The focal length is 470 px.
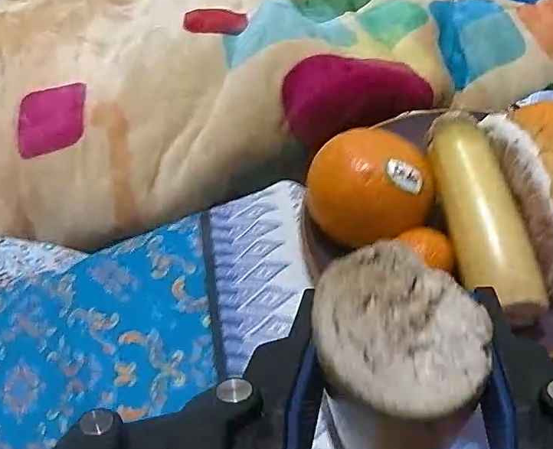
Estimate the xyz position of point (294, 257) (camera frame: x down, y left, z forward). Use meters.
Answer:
(0.018, -0.009, 0.255)

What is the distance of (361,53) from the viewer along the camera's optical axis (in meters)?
0.463

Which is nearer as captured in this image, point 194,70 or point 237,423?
point 237,423

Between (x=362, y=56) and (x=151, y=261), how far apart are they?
0.305 m

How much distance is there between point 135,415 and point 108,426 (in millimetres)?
152

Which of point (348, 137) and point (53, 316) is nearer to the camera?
point (348, 137)

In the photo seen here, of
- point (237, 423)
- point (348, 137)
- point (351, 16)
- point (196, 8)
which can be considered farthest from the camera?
point (196, 8)

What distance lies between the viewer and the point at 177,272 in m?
0.276

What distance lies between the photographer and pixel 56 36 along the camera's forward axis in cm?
54.3

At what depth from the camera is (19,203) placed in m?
0.471

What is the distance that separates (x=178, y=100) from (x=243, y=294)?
27.9 cm

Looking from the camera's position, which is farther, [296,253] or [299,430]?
[296,253]

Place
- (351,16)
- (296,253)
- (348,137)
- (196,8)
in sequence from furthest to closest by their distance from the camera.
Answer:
(196,8)
(351,16)
(296,253)
(348,137)

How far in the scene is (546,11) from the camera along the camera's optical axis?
0.485 meters

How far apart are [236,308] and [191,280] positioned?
0.038 metres

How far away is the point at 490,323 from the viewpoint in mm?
95

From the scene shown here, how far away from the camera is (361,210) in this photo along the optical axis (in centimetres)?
21.7

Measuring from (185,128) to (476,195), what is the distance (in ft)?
1.055

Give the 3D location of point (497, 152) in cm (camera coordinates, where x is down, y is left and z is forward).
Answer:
(-3.6, -11.2, 21.9)

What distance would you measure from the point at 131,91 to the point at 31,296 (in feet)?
0.869

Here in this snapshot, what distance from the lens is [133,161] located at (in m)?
0.445

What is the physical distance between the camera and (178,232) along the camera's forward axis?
0.969 ft

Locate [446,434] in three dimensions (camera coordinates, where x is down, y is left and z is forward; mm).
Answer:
(49, -36, 95)
